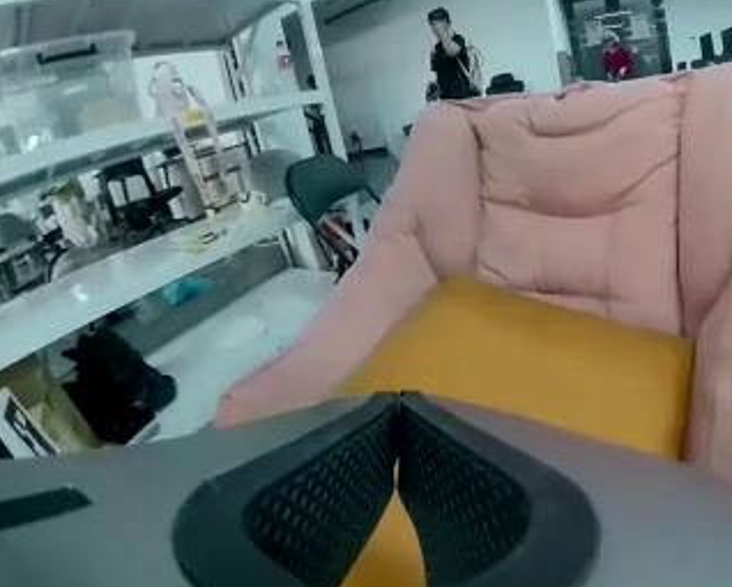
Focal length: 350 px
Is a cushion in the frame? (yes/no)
yes

